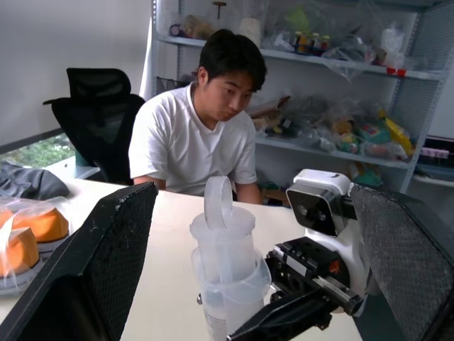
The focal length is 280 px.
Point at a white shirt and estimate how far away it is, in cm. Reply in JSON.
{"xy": [174, 149], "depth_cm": 92.4}
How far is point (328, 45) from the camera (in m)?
1.425
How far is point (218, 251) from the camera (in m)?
0.157
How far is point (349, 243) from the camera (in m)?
0.227
